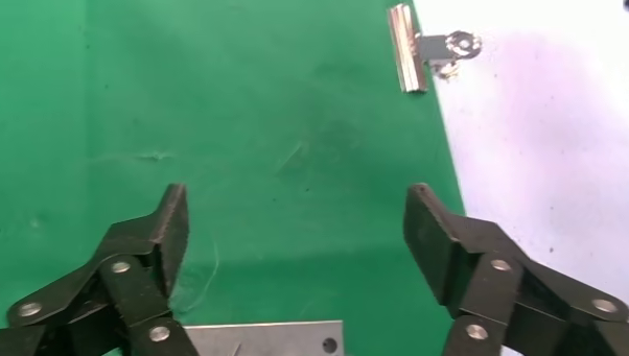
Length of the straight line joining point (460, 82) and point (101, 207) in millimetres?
260 millimeters
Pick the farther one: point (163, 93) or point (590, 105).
point (590, 105)
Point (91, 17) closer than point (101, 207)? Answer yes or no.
no
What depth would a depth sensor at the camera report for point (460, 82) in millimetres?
342 millimeters
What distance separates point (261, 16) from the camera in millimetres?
329 millimeters
